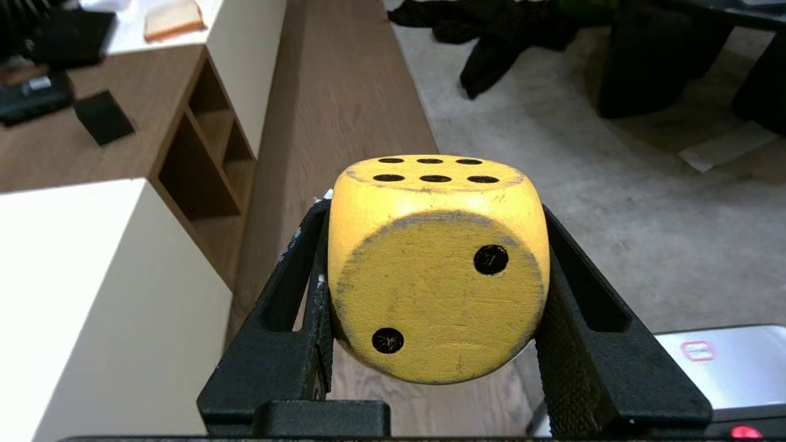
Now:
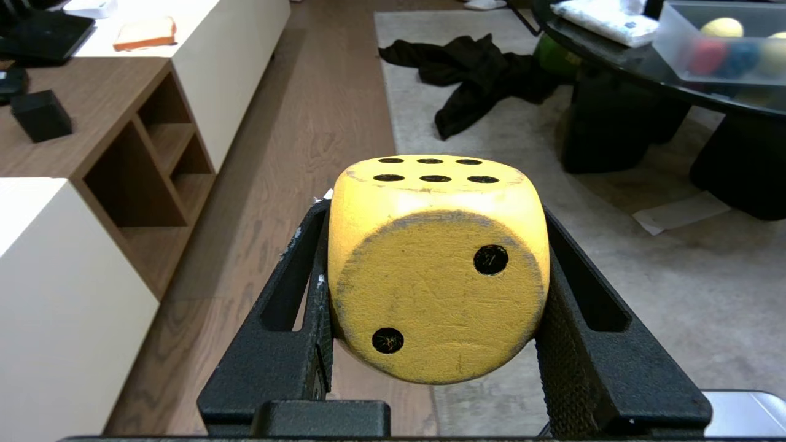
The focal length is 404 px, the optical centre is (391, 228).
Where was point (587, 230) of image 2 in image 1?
[634, 175]
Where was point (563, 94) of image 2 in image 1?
[585, 38]
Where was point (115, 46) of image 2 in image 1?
[146, 38]
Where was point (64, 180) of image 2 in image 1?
[143, 180]
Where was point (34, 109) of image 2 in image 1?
[99, 111]
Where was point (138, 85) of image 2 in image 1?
[182, 75]
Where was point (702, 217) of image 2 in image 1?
[750, 148]
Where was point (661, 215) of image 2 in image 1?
[707, 151]
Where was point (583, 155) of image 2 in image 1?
[620, 98]
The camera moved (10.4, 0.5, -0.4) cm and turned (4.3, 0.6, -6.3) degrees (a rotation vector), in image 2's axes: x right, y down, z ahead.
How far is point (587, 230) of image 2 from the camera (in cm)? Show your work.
Same point in image 1: (634, 175)
Lens distortion: small
Corrected for the turn = (634, 175) rotated by (-4.3, -0.6, 6.3) degrees = (630, 232)
Shift in x = 630 − 587 = 43 px
Pixels from centre = 630 − 391 = 239 px
Depth = (focal length × move right − pixels from centre × move ahead) / shift = (404 × 10.4 − 239 × (-0.4)) / 43 = (4201.6 − (-95.6)) / 43 = 4297.2 / 43 = 99.9 cm
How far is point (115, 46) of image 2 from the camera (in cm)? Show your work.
Same point in image 1: (146, 38)
Lens distortion: small
Corrected for the turn = (146, 38) rotated by (-4.3, -0.6, 6.3) degrees = (169, 48)
Shift in x = 169 − 115 = 54 px
Pixels from centre = 169 − 391 = -222 px
Depth = (focal length × move right − pixels from centre × move ahead) / shift = (404 × 10.4 − (-222) × (-0.4)) / 54 = (4201.6 − 88.8) / 54 = 4112.8 / 54 = 76.2 cm
